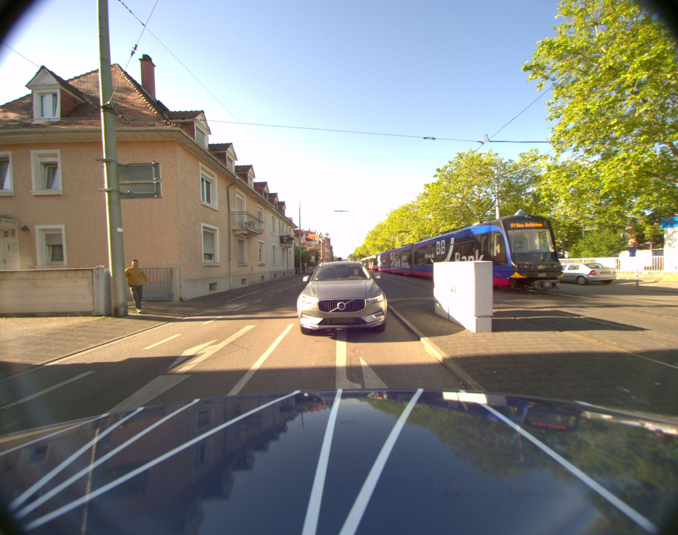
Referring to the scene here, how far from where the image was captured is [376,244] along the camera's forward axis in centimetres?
7828

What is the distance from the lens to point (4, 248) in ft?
36.0

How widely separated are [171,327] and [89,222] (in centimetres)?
792

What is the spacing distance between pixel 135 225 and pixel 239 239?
7085mm

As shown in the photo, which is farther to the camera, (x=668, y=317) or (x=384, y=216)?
(x=384, y=216)

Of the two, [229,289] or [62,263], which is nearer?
[62,263]

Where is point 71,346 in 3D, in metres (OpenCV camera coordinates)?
(-5.95, 1.69, 5.27)

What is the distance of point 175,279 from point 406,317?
979cm

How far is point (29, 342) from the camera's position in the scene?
5.36m

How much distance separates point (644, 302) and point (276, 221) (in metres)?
26.2

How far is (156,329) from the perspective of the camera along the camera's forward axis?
6.89 meters

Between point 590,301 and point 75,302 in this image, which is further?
point 590,301

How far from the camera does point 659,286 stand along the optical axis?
13.0 metres

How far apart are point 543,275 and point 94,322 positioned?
49.5ft

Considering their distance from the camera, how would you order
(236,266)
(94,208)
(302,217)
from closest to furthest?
1. (94,208)
2. (236,266)
3. (302,217)

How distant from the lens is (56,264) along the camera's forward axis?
10.9 metres

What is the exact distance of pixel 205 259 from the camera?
44.0 feet

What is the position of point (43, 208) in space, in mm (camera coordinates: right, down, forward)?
(-13133, -2733, 10535)

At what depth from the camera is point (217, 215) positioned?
14.0 meters

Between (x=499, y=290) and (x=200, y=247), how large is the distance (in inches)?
612

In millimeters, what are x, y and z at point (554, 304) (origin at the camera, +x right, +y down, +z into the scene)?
(7157, 1163, 7939)

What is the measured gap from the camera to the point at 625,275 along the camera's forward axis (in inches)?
644

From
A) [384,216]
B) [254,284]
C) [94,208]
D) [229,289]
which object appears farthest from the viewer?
[384,216]
